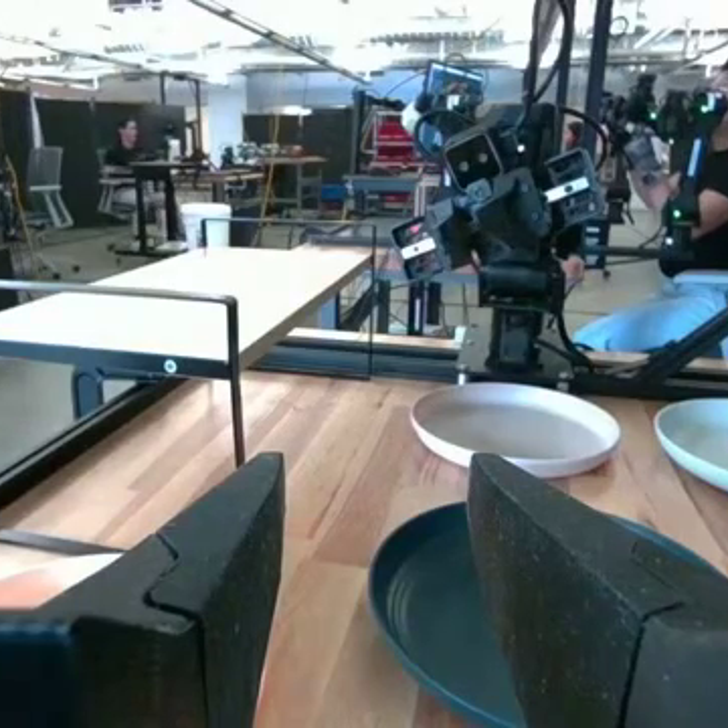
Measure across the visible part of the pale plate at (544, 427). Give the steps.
True size ≈ 19.0 cm
Opposite edges: (411, 414), (617, 442)
Apparent size = sqrt((617 - 411)^2 + (442 - 414)^2) = 208 px
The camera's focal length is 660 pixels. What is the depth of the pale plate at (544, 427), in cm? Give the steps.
Distance = focal length * true size / apparent size = 660 * 19.0 / 208 = 60.3 cm
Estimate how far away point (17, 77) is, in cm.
434.9
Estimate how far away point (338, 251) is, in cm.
72.3
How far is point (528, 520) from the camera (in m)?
0.082
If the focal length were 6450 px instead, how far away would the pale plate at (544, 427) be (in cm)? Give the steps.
Distance = focal length * true size / apparent size = 6450 * 19.0 / 208 = 589.2 cm
